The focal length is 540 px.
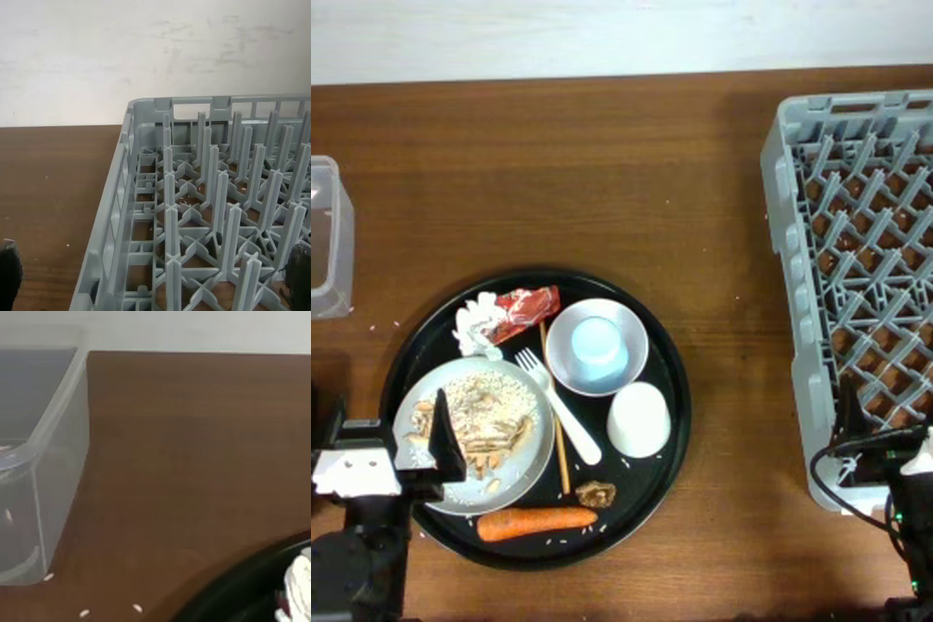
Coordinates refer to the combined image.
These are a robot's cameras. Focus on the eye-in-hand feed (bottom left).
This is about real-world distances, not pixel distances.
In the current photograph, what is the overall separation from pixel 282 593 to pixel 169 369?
33.7 cm

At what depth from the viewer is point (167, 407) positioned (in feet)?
1.671

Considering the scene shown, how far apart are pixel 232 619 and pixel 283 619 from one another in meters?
0.031

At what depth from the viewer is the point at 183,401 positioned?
52.0 cm

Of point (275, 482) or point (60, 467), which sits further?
point (275, 482)

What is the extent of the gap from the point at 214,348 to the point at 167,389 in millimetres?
96

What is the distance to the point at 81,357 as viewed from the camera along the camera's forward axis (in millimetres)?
372

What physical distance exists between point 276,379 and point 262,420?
0.085 meters

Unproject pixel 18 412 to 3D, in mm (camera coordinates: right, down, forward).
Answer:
(-109, -45, 456)

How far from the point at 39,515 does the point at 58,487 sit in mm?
43

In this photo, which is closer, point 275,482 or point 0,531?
point 0,531

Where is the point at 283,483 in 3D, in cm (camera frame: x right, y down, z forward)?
(9.8, 1.3, 40.4)

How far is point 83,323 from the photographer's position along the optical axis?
0.607 m

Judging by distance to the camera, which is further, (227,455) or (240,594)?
(227,455)

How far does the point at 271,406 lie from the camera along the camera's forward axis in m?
0.500

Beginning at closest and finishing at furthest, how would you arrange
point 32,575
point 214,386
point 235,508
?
point 32,575, point 235,508, point 214,386

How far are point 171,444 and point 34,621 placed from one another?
0.627 feet

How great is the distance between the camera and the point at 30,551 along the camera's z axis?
0.326 m

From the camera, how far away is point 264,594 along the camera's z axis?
310mm

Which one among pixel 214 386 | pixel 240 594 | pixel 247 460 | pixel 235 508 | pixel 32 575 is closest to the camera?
pixel 240 594

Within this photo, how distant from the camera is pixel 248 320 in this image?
1.873 ft

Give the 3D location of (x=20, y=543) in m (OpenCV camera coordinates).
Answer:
(-0.074, 0.042, 0.320)

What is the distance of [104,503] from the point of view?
1.309 feet
